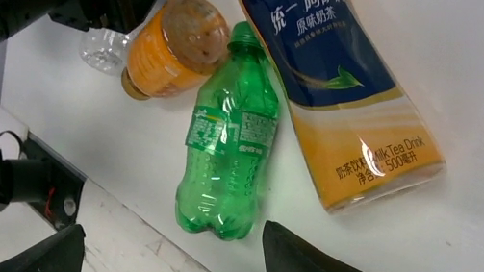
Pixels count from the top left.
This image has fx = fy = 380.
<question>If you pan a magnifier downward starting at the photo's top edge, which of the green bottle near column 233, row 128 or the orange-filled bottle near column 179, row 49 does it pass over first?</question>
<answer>the orange-filled bottle</answer>
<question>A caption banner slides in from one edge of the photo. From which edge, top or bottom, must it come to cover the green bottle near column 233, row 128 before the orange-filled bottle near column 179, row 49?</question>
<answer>bottom</answer>
